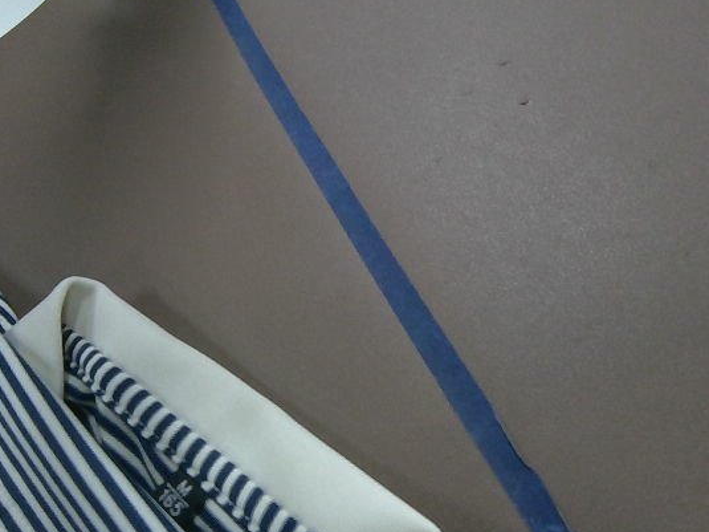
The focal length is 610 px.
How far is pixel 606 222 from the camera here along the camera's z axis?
0.194 meters

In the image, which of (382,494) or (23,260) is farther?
(23,260)

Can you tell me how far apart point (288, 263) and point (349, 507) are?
0.090m

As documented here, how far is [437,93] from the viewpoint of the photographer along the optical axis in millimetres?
236

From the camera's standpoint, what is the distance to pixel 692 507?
15.3 cm

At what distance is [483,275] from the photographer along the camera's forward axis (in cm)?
19.7

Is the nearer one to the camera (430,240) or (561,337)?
(561,337)

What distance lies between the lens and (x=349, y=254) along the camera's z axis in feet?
0.705

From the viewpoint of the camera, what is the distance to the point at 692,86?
0.207 meters

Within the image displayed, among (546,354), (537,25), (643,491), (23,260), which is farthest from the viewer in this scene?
(23,260)

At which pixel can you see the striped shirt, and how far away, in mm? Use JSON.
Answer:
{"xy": [15, 482], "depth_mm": 190}

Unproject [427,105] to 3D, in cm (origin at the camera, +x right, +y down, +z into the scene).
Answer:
(2.8, -6.1, 23.5)

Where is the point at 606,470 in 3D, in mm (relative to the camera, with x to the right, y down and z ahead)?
(67, 55, 162)

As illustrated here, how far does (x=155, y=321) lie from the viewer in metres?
0.225

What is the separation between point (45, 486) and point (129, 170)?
13.4cm

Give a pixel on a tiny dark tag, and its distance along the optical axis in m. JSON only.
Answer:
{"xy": [174, 499], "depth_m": 0.181}

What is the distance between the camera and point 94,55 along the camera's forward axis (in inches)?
12.10

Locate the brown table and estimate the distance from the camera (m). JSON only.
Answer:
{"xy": [624, 163], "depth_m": 0.201}

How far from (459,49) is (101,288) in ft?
0.532

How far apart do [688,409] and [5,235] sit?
0.269 metres
